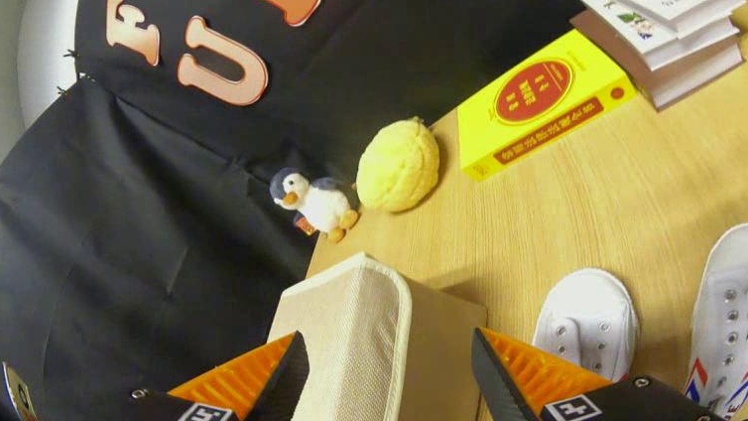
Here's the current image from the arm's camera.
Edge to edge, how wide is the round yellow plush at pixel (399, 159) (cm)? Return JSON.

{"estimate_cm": 13.3}

